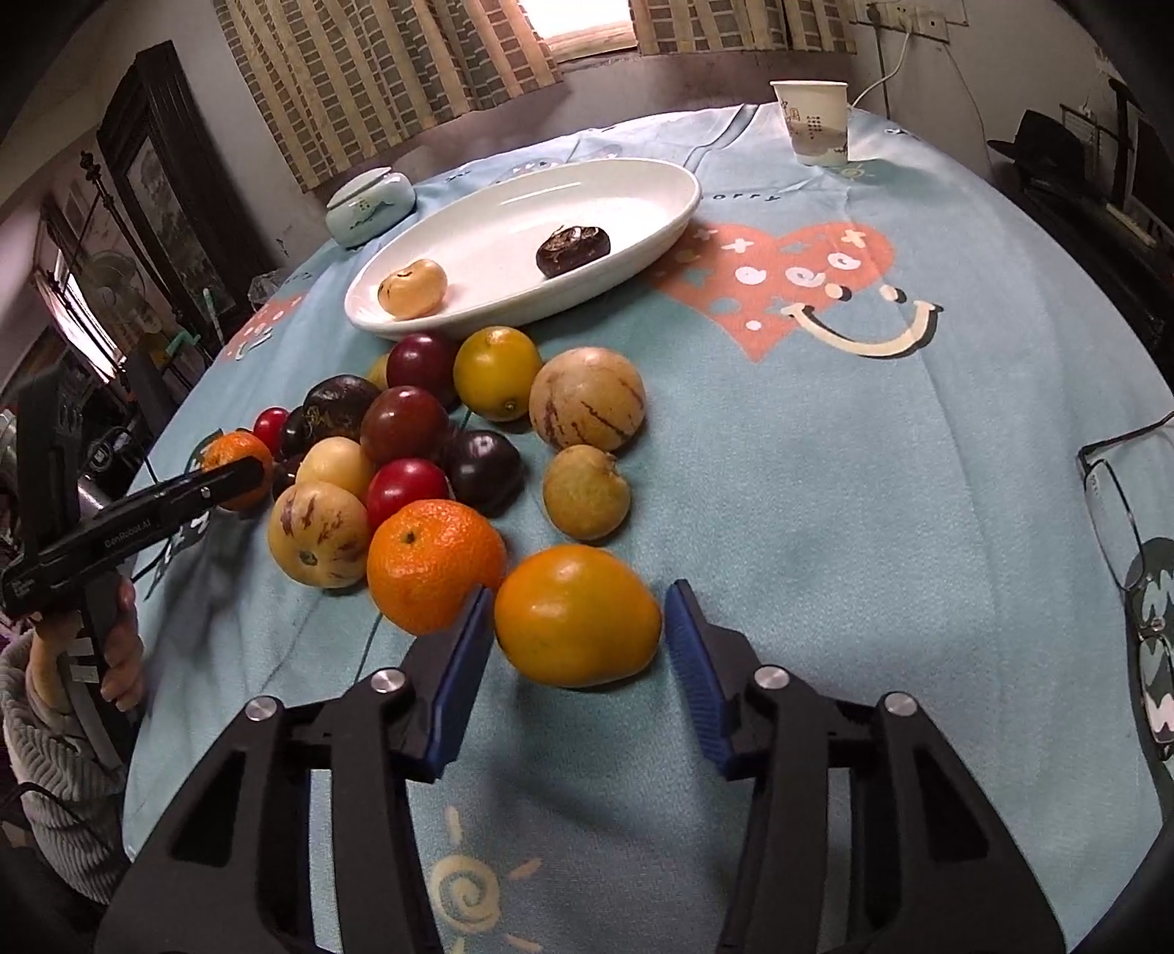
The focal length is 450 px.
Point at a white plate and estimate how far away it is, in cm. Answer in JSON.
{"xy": [486, 236], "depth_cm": 33.7}
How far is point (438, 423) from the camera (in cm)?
17.6
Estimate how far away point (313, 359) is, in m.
0.31
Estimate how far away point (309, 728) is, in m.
0.06
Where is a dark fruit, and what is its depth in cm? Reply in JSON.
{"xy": [483, 465], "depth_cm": 15.4}
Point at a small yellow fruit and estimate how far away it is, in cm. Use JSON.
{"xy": [585, 492], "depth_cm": 13.3}
